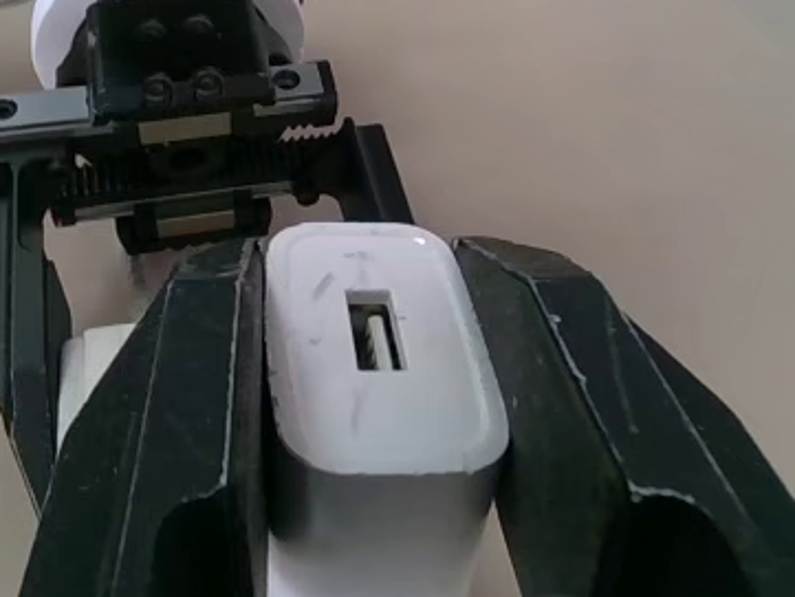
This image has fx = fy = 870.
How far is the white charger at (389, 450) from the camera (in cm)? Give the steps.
True span: about 2.0 cm
Edge pixels: (272, 451), (506, 450)
Apparent span = sqrt((506 - 272)^2 + (451 - 450)^2) = 234 px
Distance = focal length * true span / apparent span = 870 * 2.0 / 234 = 7.4 cm
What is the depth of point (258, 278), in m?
0.088
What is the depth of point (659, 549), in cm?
6.1
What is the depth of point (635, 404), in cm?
6.5
